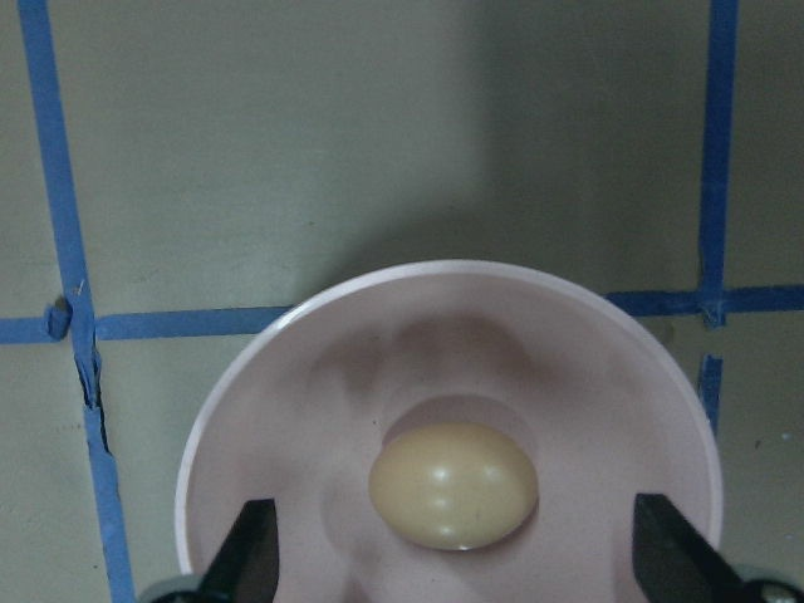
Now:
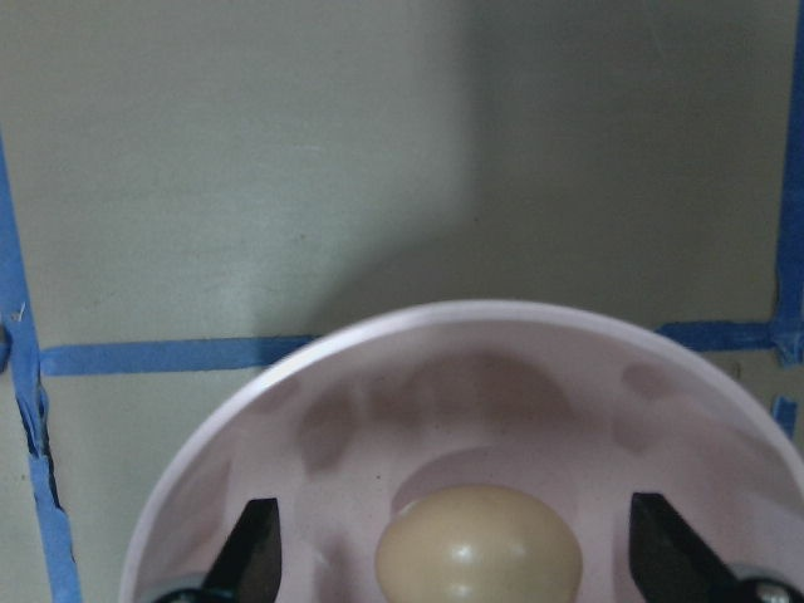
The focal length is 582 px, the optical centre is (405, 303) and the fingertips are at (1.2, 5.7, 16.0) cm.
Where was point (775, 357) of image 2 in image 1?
[702, 321]
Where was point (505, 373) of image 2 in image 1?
[477, 331]
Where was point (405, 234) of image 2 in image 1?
[394, 220]
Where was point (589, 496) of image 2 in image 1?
[548, 438]
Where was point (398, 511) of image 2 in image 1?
[388, 443]
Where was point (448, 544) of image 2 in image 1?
[429, 468]
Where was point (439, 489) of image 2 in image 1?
[422, 425]
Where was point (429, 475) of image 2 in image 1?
[414, 416]
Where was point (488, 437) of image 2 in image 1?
[464, 386]
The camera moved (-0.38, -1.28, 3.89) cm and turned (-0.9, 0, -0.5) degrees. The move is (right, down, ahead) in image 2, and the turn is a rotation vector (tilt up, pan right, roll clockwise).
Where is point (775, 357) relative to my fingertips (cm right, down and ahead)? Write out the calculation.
Match in image 1: (702, 321)
Lens distortion: small
With the camera's turn undone = (702, 321) rotated by (0.9, 0, 0.5) degrees = (702, 314)
Disparity in x = 702 - 775 = -73 px
Pixels from centre = 702 - 405 = 297 px
Depth = (focal length * move right - pixels from centre * move ahead) / disparity = (582 * (-0.38) - 297 * 3.89) / (-73) = (-221.16 - 1155.33) / (-73) = -1376.49 / (-73) = 18.9 cm
Right of the camera = (x - centre x) * depth / focal length = (775 - 405) * 18.9 / 582 = 12.0 cm
Down from the camera = (y - centre y) * depth / focal length = (357 - 303) * 18.9 / 582 = 1.8 cm
Offset = (right, down, depth) - fingertips = (12.0, 1.8, 18.9) - (1.2, 5.7, 16.0) = (10.8, -3.9, 2.9) cm
Would closing now pinch that exact spot? no
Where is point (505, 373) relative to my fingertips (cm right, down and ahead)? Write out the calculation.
Match in image 1: (477, 331)
Lens distortion: small
With the camera's turn undone = (477, 331) rotated by (0.9, 0, 0.5) degrees = (477, 322)
Disparity in y = 322 - 373 = -51 px
Pixels from centre = 322 - 303 = 19 px
Depth = (focal length * move down - pixels from centre * move ahead) / disparity = (582 * (-1.28) - 19 * 3.89) / (-51) = (-744.96 - 73.91) / (-51) = -818.87 / (-51) = 16.1 cm
Right of the camera = (x - centre x) * depth / focal length = (505 - 405) * 16.1 / 582 = 2.8 cm
Down from the camera = (y - centre y) * depth / focal length = (373 - 303) * 16.1 / 582 = 1.9 cm
Offset = (right, down, depth) - fingertips = (2.8, 1.9, 16.1) - (1.2, 5.7, 16.0) = (1.6, -3.8, 0.1) cm
Would closing now pinch that exact spot? no
